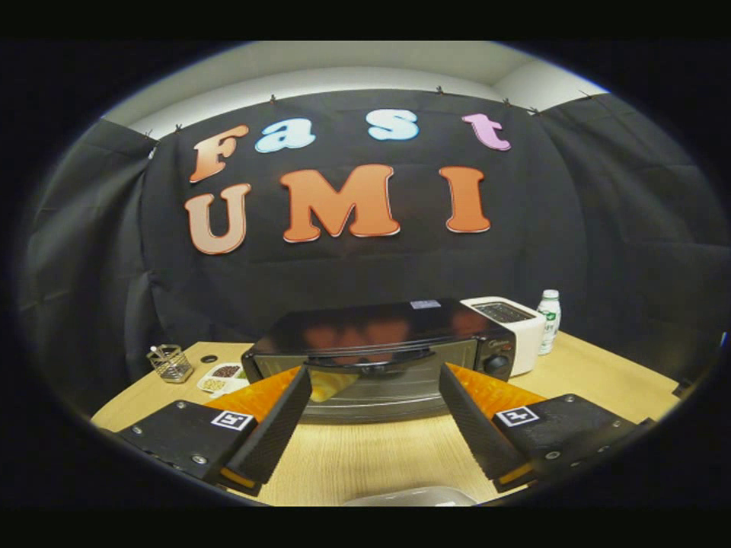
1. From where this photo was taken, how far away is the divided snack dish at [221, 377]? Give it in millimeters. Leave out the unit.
486
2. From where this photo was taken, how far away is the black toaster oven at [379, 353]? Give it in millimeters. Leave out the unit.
271
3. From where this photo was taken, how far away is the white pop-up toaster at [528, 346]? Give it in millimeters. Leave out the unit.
359
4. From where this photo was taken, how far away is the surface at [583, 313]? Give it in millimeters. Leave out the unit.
791
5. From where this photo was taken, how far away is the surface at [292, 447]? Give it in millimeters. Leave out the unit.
268
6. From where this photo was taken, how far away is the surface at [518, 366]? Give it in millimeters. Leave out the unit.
368
